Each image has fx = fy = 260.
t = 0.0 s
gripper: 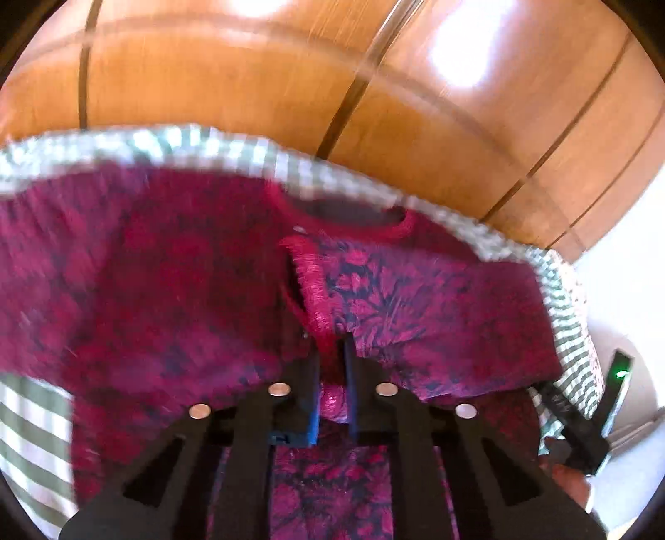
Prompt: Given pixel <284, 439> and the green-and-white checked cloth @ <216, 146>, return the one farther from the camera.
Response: The green-and-white checked cloth @ <216, 146>.

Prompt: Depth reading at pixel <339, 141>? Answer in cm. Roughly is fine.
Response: Around 31 cm.

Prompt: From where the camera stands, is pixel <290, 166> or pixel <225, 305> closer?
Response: Pixel <225, 305>.

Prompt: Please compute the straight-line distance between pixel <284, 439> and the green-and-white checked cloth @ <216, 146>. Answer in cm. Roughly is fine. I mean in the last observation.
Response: Around 28 cm.

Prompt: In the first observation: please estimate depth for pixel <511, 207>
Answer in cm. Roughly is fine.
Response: Around 47 cm.

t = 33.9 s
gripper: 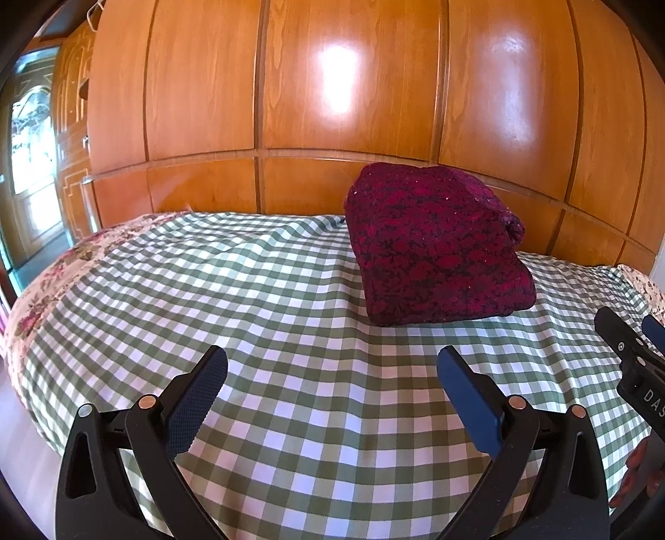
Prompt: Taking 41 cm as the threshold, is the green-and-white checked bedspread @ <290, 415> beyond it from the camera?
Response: No.

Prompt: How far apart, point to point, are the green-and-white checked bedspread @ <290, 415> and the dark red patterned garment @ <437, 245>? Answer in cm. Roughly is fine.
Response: Around 21 cm.

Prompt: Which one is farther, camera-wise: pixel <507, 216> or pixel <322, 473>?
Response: Pixel <507, 216>.

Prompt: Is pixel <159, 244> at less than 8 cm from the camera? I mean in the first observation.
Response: No.

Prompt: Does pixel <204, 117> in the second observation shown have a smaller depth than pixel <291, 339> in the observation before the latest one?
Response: No.

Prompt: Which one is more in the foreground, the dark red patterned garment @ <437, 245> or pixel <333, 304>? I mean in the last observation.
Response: The dark red patterned garment @ <437, 245>.

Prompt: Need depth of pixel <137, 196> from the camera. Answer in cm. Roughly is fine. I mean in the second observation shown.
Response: Around 60 cm.

